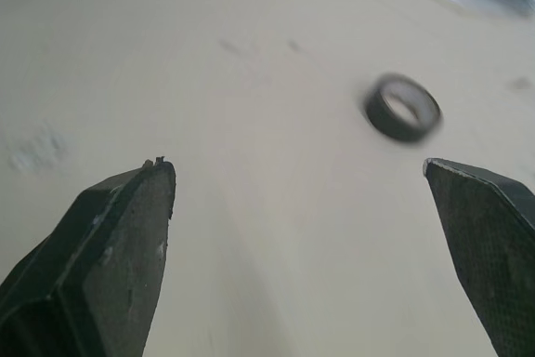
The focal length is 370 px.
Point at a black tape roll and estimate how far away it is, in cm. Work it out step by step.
Location: (402, 111)
Edge pixels: (374, 91), (433, 130)
Size in pixels = √((433 - 374)² + (130 - 91)²) = 71 px
Real size ≈ 4.7 cm
Distance from the camera = focal length × real size / size in pixels = 370 × 4.7 / 71 = 24.5 cm
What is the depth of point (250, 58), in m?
0.249
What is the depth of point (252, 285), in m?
0.143
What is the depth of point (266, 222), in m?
0.166
